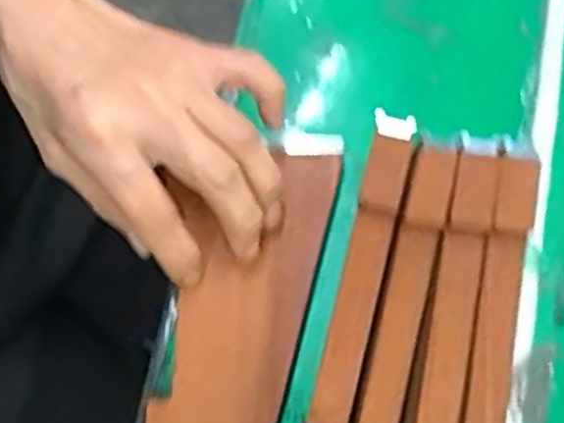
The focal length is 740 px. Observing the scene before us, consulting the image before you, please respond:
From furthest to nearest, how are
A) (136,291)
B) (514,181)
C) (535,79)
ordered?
1. (136,291)
2. (535,79)
3. (514,181)

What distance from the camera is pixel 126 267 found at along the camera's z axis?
0.499 m

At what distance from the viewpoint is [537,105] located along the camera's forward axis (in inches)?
14.18

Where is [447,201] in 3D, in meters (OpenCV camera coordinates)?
(0.060, -0.004, 0.265)

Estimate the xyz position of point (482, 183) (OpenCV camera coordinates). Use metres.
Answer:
(0.072, -0.010, 0.264)

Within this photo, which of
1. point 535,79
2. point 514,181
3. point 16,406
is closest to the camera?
point 514,181

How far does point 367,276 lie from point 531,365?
98 millimetres

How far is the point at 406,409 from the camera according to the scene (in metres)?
0.266

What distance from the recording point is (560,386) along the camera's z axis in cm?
31.3

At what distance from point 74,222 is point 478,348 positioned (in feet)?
1.000

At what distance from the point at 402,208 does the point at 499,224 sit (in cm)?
3.6

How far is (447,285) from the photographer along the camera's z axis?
0.880 feet

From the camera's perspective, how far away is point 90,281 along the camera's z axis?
0.494 metres

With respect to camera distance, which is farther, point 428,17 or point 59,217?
point 59,217

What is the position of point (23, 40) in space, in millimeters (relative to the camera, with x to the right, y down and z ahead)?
(-97, -64, 291)

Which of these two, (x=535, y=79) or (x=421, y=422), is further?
(x=535, y=79)

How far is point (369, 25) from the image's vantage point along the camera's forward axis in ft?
1.248

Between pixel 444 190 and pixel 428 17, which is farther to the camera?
pixel 428 17

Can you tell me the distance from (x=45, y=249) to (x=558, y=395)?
321mm

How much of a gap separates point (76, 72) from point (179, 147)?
47mm

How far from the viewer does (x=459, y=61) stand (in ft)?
1.207

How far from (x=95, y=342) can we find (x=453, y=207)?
29.5 centimetres

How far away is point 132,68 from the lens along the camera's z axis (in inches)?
11.32
